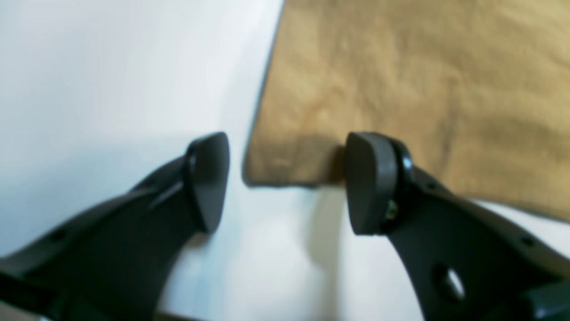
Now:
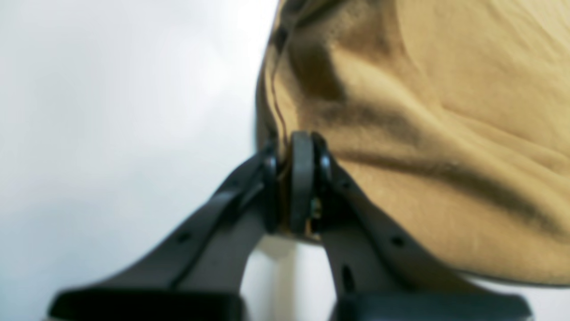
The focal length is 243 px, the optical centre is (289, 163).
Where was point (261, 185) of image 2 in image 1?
on the gripper
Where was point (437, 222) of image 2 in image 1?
[487, 107]
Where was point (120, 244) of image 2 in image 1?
[163, 69]
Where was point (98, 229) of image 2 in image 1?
[143, 50]
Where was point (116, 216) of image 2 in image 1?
[161, 38]
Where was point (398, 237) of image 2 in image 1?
on the gripper
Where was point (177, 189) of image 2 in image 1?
[221, 20]
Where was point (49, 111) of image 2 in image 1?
out of view
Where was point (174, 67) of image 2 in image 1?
out of view
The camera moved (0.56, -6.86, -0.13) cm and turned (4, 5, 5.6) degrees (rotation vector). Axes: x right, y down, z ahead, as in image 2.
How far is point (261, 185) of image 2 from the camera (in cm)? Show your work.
Same point in image 1: it moves with the camera, so can't triangulate
Estimated depth ≈ 9.0 cm
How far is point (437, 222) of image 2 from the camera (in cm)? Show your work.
Same point in image 1: (487, 107)
Lens distortion: small
Corrected for the turn = (487, 107) rotated by (-4, -5, -5.6) degrees = (446, 111)
Parallax in y = 111 - 222 = -111 px
Pixels from centre = 111 - 163 = -52 px
Depth = (focal length * move down - pixels from centre * move ahead) / parallax = (243 * (-6.86) - (-52) * (-0.13)) / (-111) = (-1666.98 - 6.76) / (-111) = -1673.74 / (-111) = 15.1 cm
